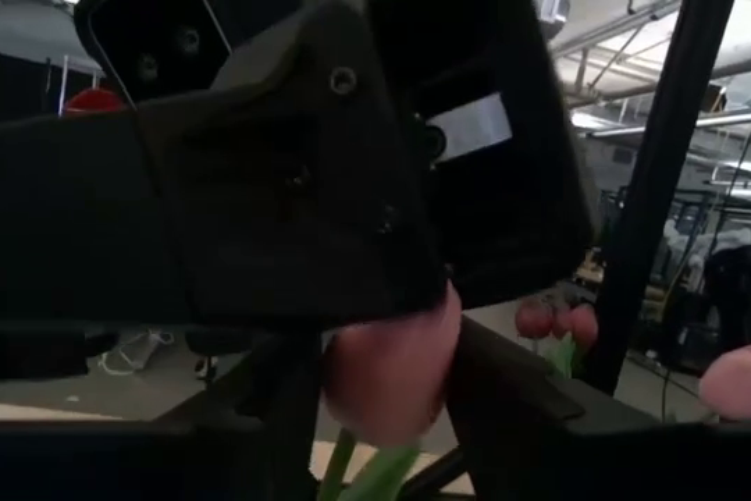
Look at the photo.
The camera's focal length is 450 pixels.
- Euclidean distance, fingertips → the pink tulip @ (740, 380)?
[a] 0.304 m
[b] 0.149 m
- a
